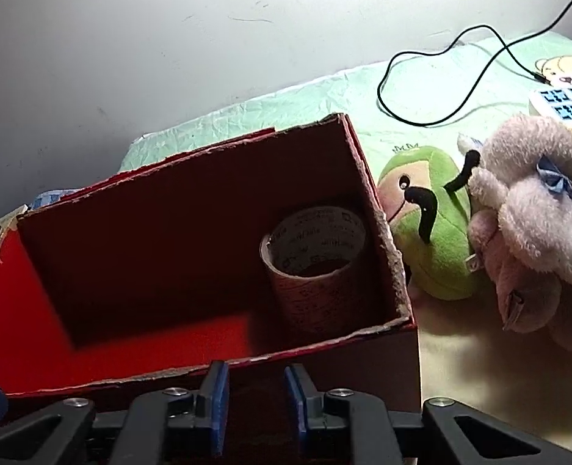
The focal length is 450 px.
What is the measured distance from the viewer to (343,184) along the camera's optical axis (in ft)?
1.165

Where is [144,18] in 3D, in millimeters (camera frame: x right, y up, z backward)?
(-214, 335, -628)

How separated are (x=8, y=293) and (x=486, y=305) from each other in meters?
0.383

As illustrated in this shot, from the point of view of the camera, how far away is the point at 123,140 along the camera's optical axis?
75.4cm

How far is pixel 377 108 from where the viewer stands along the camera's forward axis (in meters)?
0.593

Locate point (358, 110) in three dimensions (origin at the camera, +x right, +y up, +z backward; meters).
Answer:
(0.099, 0.166, -0.602)

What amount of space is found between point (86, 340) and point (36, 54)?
0.514 metres

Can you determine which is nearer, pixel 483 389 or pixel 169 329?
pixel 483 389

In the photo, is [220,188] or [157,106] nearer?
[220,188]

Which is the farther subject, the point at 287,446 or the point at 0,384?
the point at 0,384

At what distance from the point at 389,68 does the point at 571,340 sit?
20.84 inches

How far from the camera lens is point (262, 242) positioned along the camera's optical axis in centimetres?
34.6

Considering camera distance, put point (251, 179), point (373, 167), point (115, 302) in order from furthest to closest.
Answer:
point (373, 167)
point (115, 302)
point (251, 179)

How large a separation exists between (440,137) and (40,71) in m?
0.630

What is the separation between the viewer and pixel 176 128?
733mm

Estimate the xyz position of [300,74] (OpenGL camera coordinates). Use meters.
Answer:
(0.026, 0.256, -0.710)

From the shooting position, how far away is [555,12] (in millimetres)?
643

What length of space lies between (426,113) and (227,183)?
323 millimetres

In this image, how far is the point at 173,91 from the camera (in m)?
0.710

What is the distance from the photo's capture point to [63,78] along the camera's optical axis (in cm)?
66.8

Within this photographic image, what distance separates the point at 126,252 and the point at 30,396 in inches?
7.99

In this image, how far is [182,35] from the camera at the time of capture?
65.3 cm

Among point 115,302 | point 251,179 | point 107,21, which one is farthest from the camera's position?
point 107,21
